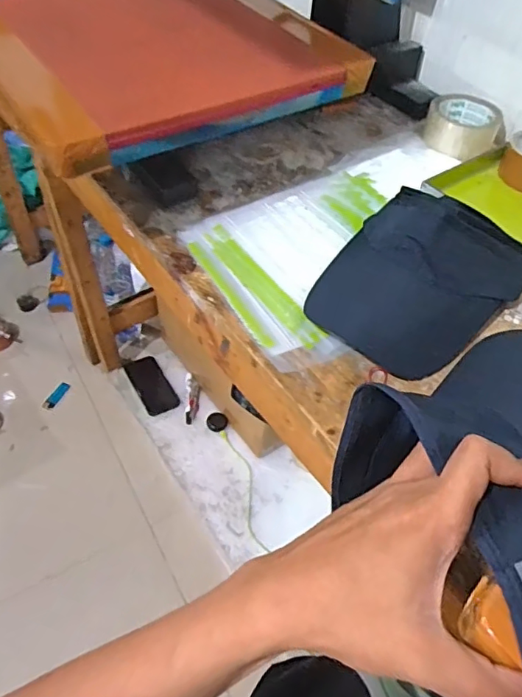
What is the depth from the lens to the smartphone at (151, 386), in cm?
133.2
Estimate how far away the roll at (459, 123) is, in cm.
78.9
